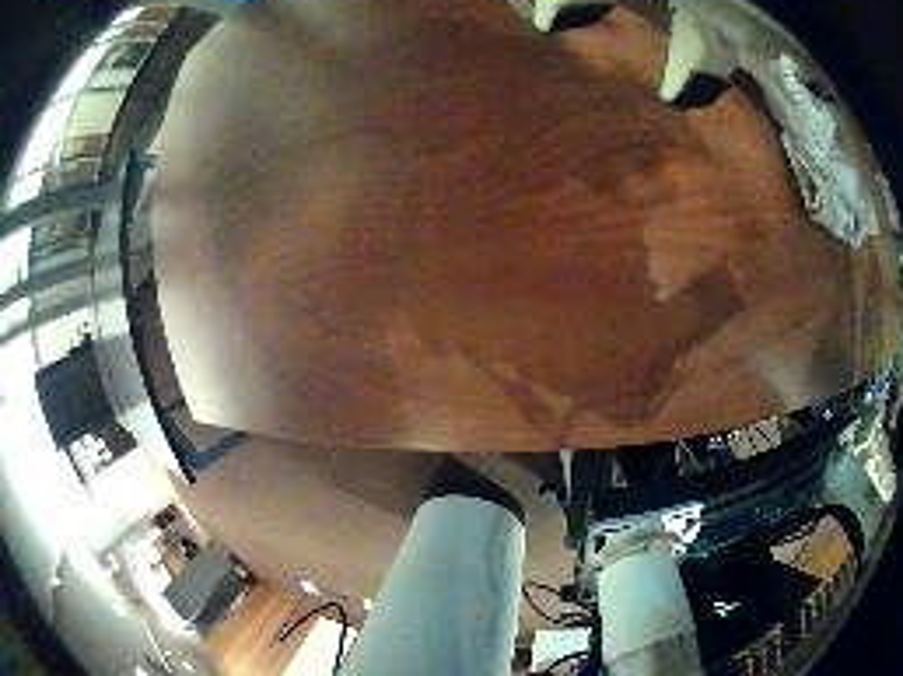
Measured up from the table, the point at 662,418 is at 0.000 metres.
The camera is 0.132 metres above the table.
